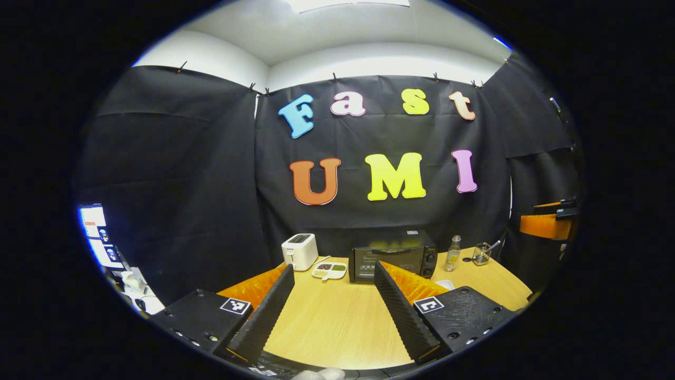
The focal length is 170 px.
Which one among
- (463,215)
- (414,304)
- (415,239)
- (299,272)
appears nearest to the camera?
(414,304)

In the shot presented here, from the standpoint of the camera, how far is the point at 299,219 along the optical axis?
94.5cm

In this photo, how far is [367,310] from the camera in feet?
1.335

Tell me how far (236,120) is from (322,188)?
0.737 m

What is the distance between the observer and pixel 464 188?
2.539 feet

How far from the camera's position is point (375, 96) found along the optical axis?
2.938 ft

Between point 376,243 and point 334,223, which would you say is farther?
point 334,223

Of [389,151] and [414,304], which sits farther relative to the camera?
[389,151]

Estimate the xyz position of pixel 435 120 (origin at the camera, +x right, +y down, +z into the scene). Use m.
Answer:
(0.623, -0.528, 0.830)

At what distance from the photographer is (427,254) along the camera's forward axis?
48.5 cm

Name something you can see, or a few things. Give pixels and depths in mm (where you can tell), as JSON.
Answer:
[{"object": "electric oven", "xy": [393, 257], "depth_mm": 529}, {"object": "white toaster", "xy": [299, 251], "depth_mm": 677}, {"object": "clear bottle", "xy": [452, 254]}, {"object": "wooden tabletop", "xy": [337, 322]}, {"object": "glass", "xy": [480, 254]}]

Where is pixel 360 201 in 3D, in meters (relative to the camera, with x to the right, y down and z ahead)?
(0.130, 0.045, 0.903)

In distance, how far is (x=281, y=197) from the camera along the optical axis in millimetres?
949

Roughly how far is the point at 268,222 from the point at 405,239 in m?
0.784

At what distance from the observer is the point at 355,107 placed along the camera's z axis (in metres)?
0.914

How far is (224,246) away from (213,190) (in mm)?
343

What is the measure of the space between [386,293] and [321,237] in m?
0.846

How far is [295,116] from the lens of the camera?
0.966m
